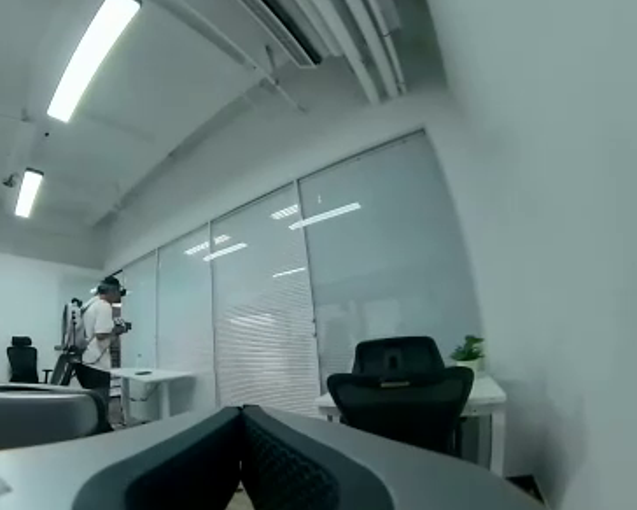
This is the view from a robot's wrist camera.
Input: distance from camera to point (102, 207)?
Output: 3.57 meters
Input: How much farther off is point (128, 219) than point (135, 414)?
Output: 1.34 meters
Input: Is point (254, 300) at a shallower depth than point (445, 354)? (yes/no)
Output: no
